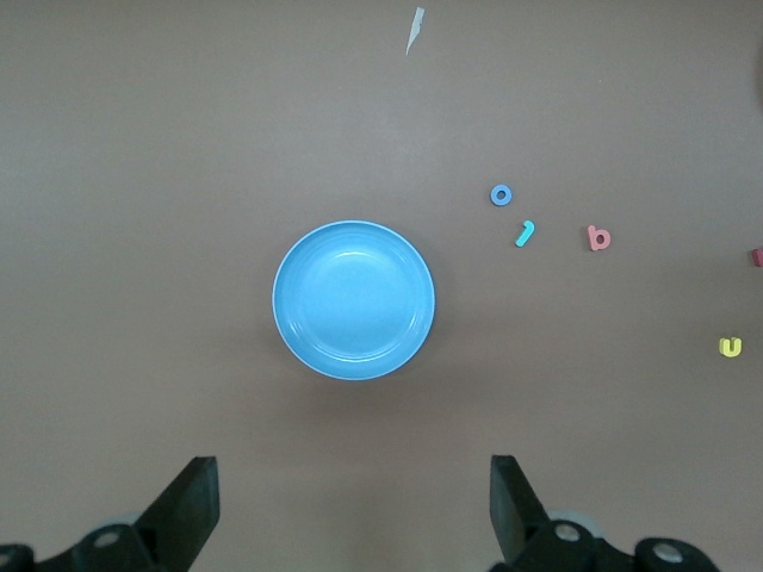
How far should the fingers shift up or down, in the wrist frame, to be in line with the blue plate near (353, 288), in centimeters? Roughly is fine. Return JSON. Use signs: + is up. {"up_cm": 3}
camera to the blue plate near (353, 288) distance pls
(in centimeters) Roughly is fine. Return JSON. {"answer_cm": 58}
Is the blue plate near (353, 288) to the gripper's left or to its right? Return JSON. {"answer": "left"}
